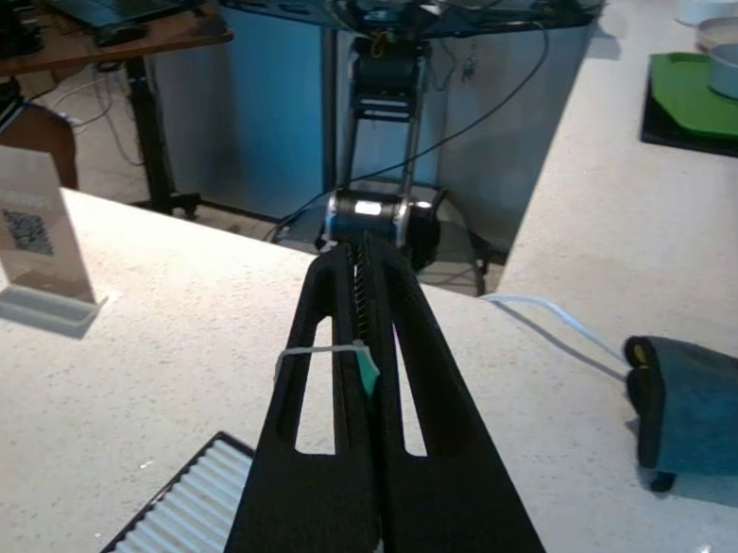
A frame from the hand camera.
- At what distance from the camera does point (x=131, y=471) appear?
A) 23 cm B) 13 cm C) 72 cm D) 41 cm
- D) 41 cm
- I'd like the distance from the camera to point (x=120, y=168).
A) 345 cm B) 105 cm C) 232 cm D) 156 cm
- C) 232 cm
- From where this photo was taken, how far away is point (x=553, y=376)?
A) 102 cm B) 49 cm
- B) 49 cm
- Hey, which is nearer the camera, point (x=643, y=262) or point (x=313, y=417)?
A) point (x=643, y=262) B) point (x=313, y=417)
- B) point (x=313, y=417)
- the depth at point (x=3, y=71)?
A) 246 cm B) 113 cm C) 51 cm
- B) 113 cm
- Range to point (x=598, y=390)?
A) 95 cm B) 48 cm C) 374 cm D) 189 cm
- B) 48 cm
